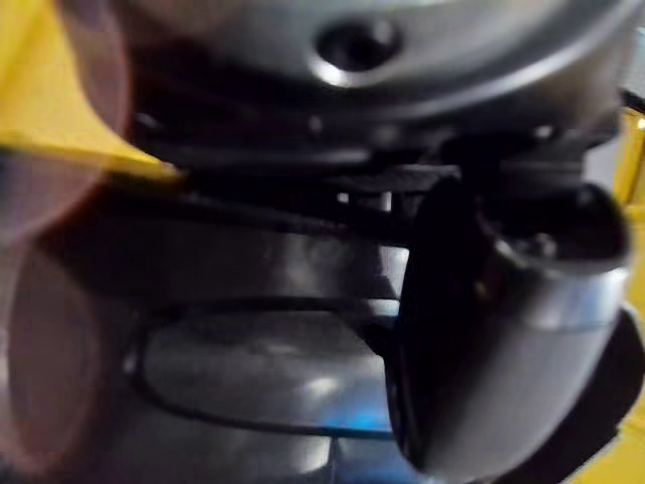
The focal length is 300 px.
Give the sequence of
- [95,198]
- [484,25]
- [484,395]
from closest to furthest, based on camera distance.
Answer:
1. [484,25]
2. [484,395]
3. [95,198]

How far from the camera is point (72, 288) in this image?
93mm

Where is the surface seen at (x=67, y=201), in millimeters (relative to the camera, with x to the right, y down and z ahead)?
(-77, -16, 86)

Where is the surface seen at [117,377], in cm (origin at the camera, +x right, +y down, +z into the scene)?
(-7.2, 4.0, 10.0)

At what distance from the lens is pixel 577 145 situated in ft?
0.160

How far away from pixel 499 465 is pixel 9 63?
189 millimetres

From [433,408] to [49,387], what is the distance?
0.374 ft

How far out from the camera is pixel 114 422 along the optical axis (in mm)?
101

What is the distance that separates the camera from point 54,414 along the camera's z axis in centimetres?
9.3

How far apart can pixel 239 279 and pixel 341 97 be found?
0.071m

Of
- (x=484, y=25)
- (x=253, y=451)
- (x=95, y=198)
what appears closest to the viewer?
(x=484, y=25)

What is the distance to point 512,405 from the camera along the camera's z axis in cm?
6.3

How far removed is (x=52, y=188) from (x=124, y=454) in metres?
0.090

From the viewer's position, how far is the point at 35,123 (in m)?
0.104

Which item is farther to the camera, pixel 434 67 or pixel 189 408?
pixel 189 408

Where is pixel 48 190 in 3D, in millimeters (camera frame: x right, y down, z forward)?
(-79, -19, 83)

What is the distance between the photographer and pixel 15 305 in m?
0.087

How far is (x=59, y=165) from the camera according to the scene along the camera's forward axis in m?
0.082

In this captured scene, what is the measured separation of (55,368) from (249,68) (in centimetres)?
11.0

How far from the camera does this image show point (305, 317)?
0.107m

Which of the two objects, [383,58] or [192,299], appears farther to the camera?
[192,299]

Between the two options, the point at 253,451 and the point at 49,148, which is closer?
the point at 49,148
